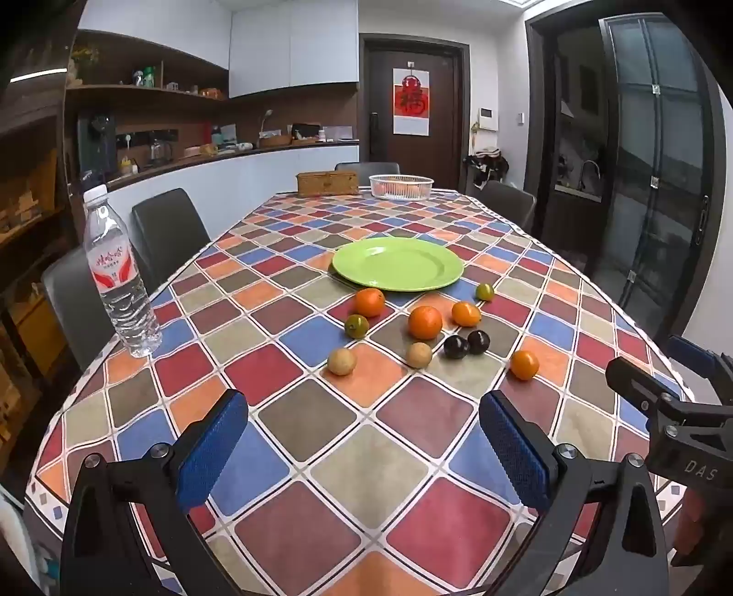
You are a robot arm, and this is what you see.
Order the spot at (422, 360) and the spot at (302, 328) by distance to the camera: which is closest? Return JSON. -> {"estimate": "spot at (422, 360)"}
Order the spot at (288, 355) and the spot at (587, 222) by distance to the camera: which is closest? Return JSON. -> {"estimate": "spot at (288, 355)"}
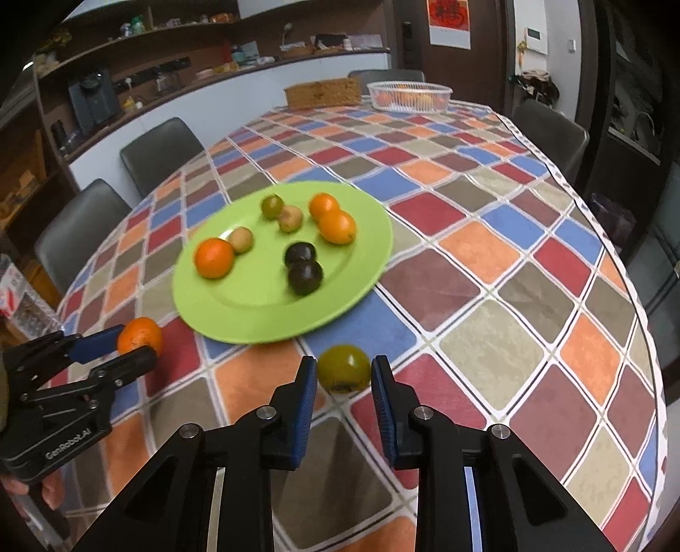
Order the spot at (190, 375) and the spot at (162, 236) by distance to the camera: which is closest? Return JSON. -> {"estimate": "spot at (190, 375)"}
Order the spot at (223, 220) and the spot at (569, 288) by distance to the camera: which is closest? Return JSON. -> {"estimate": "spot at (569, 288)"}
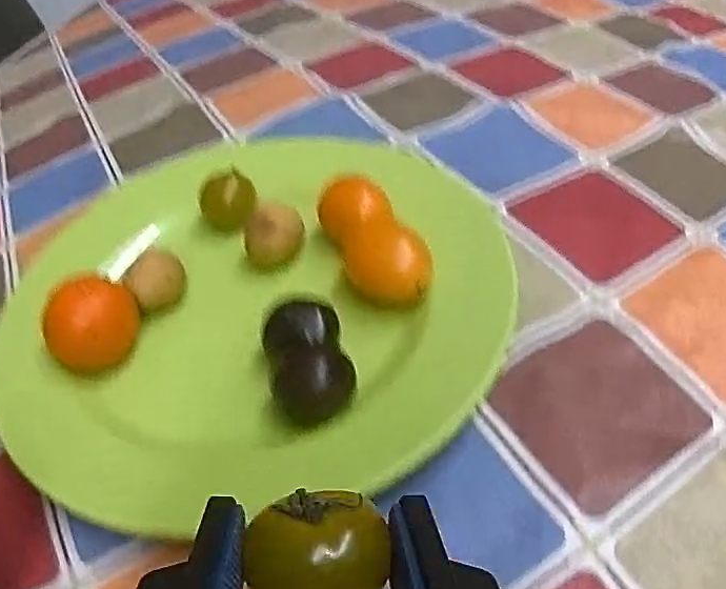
Order the spot at (345, 163) and the spot at (616, 443) by distance to the camera: which is closest? Return JSON. -> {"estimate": "spot at (616, 443)"}
Order the spot at (269, 565) and the spot at (276, 60) by distance to the camera: which is closest? Return JSON. -> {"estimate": "spot at (269, 565)"}
